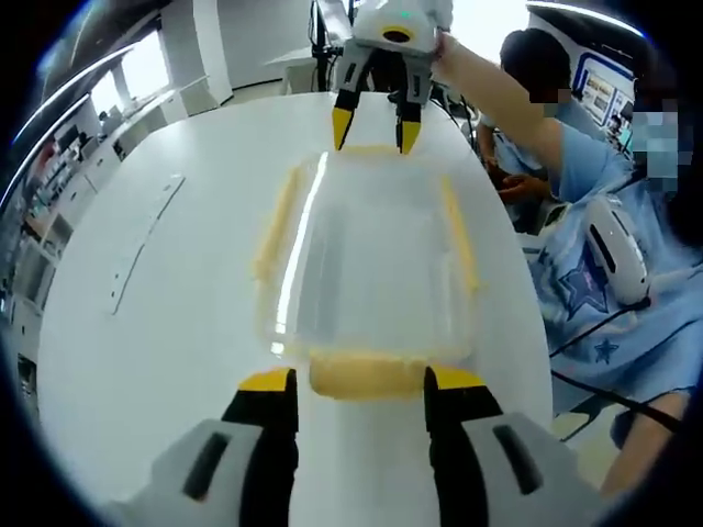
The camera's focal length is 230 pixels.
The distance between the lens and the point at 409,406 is 16.5 centimeters.
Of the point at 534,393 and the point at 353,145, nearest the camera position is the point at 534,393.
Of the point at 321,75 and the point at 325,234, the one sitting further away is the point at 321,75.
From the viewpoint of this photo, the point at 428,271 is 23.7 centimeters away.
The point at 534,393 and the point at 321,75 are 112.2 centimeters apart.
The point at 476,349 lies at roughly 19.0 centimeters from the camera.
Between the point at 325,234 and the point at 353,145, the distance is 20.6 centimeters.
